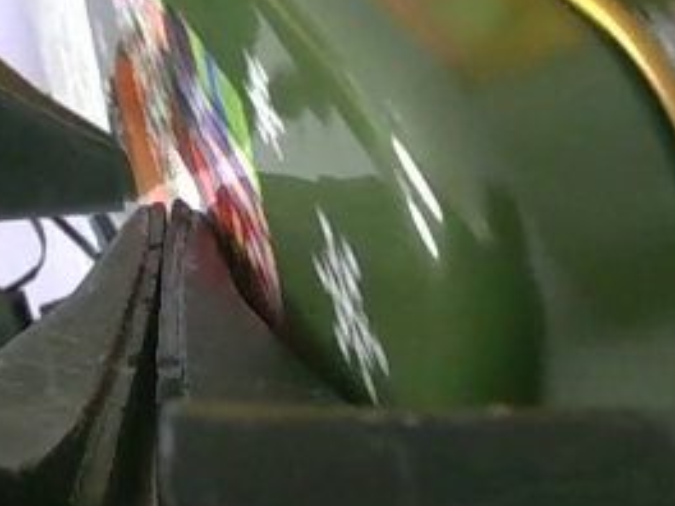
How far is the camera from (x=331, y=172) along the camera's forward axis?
0.270 ft

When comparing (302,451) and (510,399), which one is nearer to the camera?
(302,451)

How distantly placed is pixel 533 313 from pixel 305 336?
0.126ft

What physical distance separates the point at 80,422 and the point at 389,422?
0.147 ft

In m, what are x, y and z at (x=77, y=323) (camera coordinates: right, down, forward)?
(-0.025, 0.007, 0.098)

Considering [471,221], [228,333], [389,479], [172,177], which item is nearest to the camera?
[389,479]

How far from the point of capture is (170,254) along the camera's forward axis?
0.123 m

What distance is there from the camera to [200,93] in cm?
12.0

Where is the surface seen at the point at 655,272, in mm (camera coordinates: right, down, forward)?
(19, 1, 65)

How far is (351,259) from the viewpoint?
0.269ft

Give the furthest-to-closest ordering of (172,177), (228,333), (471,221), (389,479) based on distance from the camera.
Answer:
(172,177)
(228,333)
(471,221)
(389,479)

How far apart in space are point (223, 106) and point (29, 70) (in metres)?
0.779

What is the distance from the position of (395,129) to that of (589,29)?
0.048 feet

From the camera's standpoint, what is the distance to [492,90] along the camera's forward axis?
0.067 metres

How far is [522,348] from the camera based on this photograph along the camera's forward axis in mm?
66

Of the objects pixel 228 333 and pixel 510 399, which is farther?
pixel 228 333

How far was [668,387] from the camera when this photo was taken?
0.068 m

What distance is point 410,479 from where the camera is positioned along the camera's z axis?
3.4 centimetres

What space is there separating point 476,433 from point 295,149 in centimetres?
5.7

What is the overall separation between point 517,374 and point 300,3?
0.114ft

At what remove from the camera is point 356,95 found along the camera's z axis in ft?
0.244

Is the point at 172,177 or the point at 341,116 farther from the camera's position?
the point at 172,177

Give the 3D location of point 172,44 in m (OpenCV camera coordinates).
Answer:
(-0.021, -0.027, 0.126)
